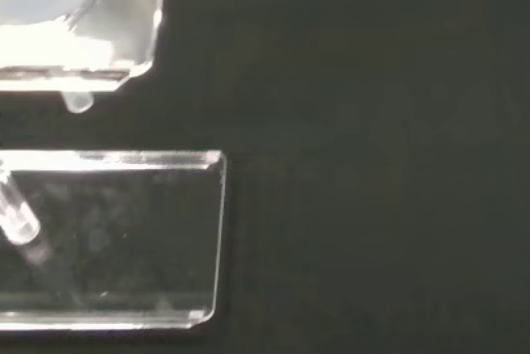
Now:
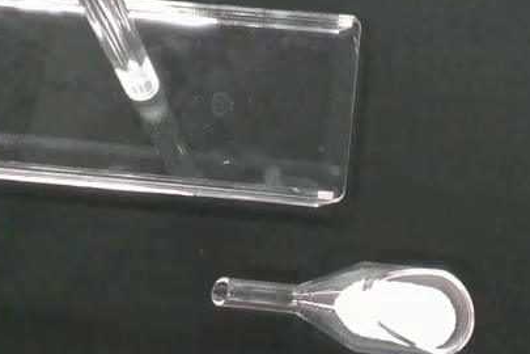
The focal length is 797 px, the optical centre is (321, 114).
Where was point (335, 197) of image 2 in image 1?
[205, 315]
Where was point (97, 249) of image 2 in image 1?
out of view
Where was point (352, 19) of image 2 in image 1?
[219, 153]
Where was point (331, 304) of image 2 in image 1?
out of view
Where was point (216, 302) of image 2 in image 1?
out of view
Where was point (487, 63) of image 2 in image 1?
[339, 183]
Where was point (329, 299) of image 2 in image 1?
out of view
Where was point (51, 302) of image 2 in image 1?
out of view
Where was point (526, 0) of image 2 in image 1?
[370, 126]
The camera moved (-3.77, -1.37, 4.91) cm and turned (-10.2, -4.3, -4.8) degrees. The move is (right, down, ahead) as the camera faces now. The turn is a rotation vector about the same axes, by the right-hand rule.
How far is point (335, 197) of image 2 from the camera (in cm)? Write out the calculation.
Match in image 1: (205, 315)
Lens distortion: small
With the camera's turn undone = (205, 315) rotated by (10.2, 4.3, 4.8) degrees = (258, 161)
Shift in x = 258 − 335 = -77 px
Pixels from centre = 258 − 321 = -63 px
Depth = (focal length × move right − pixels from centre × move ahead) ÷ shift = (797 × (-3.77) − (-63) × 4.91) ÷ (-77) = (-3004.69 − (-309.33)) ÷ (-77) = -2695.36 ÷ (-77) = 35.0 cm
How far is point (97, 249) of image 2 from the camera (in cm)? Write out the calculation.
Match in image 1: out of view, so can't triangulate
Depth ≈ 34.9 cm
